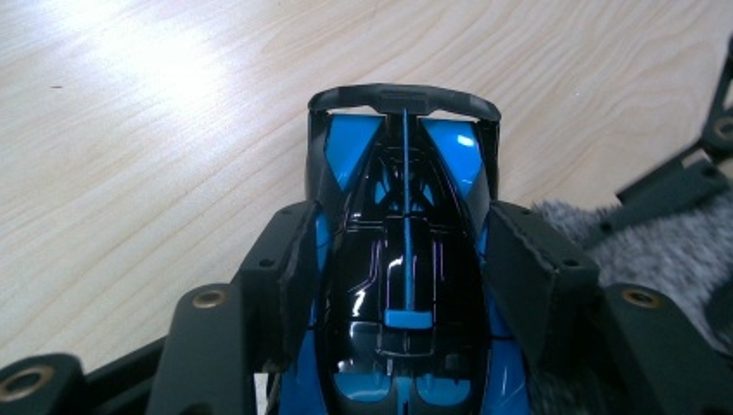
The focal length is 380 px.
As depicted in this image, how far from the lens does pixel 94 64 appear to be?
0.620 ft

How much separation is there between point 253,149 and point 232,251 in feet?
0.163

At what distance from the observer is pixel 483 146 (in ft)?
0.392

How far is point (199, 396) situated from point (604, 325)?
0.201 ft

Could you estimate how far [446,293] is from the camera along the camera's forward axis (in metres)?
0.089

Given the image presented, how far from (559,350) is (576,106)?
0.162 m

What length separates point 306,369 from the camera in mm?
82

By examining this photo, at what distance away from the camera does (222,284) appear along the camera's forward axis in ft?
0.229

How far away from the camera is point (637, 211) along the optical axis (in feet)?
0.331

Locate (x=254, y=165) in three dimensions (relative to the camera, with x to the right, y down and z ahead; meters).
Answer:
(-0.047, -0.018, 0.158)

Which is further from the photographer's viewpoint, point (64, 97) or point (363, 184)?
point (64, 97)

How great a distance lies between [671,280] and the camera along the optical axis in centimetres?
8.7

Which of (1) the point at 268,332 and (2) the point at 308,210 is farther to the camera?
(2) the point at 308,210

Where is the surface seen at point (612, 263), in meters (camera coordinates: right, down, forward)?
(0.062, 0.014, 0.095)

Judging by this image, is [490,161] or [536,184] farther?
[536,184]

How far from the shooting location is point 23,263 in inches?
5.09

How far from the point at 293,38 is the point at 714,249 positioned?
8.00 inches
